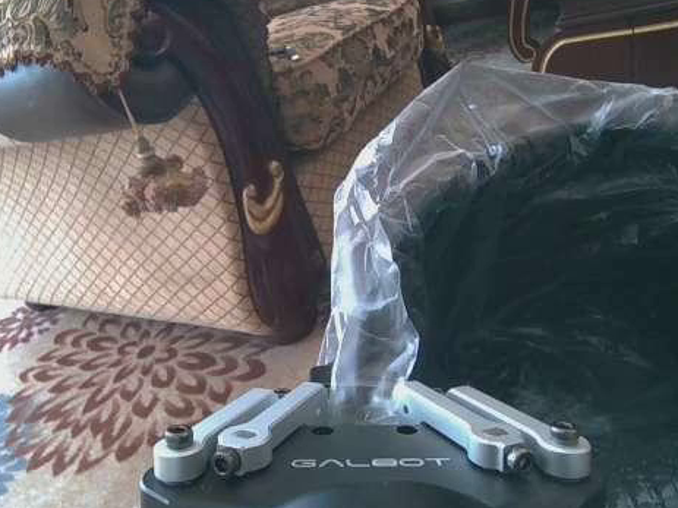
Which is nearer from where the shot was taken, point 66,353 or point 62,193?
point 62,193

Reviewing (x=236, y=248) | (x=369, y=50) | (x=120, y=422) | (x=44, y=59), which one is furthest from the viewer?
(x=369, y=50)

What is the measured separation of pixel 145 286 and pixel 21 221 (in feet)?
1.20

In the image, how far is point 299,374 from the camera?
3.185 feet

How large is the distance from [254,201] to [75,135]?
0.898ft

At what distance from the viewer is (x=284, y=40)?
1.03 m

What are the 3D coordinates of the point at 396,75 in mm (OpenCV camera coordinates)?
(122, -382, 1229)

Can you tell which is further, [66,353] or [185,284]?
[66,353]

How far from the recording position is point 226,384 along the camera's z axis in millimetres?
1007

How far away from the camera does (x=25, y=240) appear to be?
3.965ft

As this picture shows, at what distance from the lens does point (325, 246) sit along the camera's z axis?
3.518ft

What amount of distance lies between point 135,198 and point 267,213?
9.98 inches

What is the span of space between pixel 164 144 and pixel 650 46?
658 mm

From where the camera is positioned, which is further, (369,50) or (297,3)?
(297,3)

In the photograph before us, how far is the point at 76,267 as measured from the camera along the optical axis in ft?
3.76

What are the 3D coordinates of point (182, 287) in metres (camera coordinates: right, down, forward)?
(-0.272, 0.058, 0.996)

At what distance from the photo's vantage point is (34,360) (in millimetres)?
1251

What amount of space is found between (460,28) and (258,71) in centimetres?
205.2

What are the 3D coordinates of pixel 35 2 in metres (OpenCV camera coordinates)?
(-0.343, -0.285, 0.633)

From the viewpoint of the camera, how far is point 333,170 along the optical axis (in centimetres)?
111.1

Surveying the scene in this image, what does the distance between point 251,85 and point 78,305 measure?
647 millimetres

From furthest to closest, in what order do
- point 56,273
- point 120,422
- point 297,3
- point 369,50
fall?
point 297,3
point 56,273
point 369,50
point 120,422

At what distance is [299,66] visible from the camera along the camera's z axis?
0.96 m
